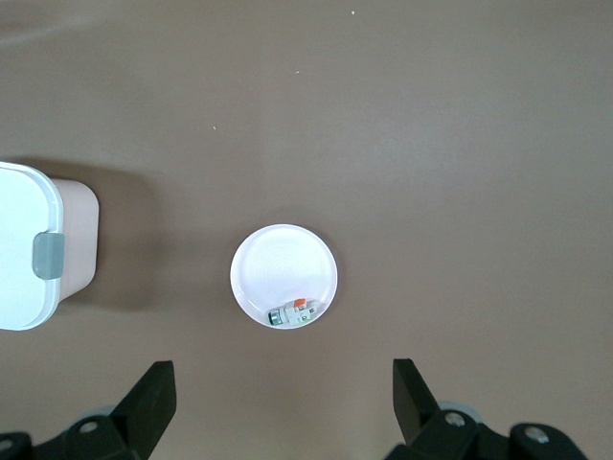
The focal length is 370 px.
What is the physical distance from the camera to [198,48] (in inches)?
24.29

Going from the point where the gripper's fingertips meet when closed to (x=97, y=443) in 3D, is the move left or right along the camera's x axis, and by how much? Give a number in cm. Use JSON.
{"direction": "left", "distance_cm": 4.5}

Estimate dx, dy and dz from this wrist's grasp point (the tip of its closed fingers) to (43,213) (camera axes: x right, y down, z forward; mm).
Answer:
(-354, -85, 341)

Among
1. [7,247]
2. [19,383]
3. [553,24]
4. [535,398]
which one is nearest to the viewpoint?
[7,247]

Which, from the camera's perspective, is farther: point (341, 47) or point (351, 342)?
point (351, 342)

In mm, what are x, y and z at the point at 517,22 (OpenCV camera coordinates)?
(333, -333, 585)

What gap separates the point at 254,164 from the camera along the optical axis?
2.084 ft

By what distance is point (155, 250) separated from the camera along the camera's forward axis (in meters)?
0.66

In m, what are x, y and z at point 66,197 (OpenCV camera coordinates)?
(-0.362, -0.050, 0.549)

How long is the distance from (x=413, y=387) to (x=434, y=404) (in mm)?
10

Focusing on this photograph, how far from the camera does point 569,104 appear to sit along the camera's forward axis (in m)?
0.59

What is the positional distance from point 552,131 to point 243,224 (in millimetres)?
537

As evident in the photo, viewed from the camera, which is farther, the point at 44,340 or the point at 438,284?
the point at 44,340

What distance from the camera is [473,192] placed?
24.44 inches

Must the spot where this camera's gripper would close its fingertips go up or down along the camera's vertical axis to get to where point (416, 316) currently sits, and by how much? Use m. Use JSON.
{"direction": "down", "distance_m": 0.090}

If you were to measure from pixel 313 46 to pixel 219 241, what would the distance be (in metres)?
0.36

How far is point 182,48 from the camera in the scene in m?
0.62

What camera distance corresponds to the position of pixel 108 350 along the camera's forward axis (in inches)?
27.24

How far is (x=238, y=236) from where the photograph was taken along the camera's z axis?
2.139ft

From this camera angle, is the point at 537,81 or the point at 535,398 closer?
the point at 537,81

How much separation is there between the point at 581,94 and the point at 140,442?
74.4cm

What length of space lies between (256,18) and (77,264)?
49.4 cm

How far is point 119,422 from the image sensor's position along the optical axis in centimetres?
11.2

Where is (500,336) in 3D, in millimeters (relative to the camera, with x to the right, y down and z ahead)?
(337, 185, 648)

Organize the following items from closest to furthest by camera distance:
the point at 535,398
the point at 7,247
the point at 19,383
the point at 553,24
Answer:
the point at 7,247 → the point at 553,24 → the point at 535,398 → the point at 19,383

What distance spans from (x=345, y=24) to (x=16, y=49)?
0.56 metres

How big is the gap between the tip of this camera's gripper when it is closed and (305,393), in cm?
56.9
